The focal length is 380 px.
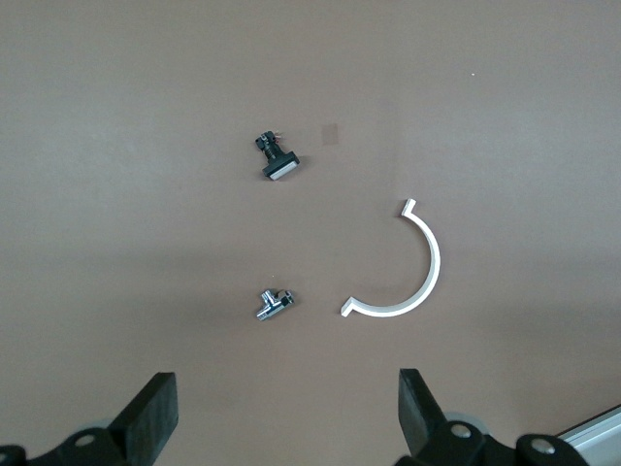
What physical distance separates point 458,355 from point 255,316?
313mm

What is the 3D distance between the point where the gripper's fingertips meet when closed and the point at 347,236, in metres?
0.400

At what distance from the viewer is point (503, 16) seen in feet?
1.683

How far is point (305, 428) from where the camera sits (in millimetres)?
589

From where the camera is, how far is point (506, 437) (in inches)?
22.53

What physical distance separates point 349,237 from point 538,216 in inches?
10.71

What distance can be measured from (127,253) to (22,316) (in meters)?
0.207

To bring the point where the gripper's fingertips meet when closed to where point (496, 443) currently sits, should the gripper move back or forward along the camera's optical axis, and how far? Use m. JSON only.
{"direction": "back", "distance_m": 0.060}

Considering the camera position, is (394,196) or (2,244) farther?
(2,244)

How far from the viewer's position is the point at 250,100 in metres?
0.542

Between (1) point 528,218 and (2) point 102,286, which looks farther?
(2) point 102,286

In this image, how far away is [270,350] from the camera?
0.579 m

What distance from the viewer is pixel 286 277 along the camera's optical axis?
56.6cm

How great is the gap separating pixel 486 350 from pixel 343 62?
0.472m

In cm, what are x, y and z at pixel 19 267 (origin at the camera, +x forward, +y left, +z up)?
(58.8, 46.3, -4.8)

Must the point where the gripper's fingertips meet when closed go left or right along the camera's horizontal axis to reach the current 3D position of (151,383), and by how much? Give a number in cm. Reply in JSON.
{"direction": "left", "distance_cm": 5.0}

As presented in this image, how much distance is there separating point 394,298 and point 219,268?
266 mm

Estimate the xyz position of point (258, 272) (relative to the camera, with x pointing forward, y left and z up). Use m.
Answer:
(0.568, 0.083, -0.053)

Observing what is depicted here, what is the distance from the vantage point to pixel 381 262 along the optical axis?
21.88 inches

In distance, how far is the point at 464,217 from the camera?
1.781ft

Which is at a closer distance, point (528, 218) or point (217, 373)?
point (528, 218)

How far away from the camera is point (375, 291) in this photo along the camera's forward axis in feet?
1.839

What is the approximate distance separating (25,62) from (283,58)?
0.385m

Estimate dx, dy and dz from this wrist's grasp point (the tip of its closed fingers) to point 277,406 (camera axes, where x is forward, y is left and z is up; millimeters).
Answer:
(424, 47, -203)

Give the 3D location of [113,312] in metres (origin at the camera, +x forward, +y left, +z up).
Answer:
(0.587, 0.315, -0.118)
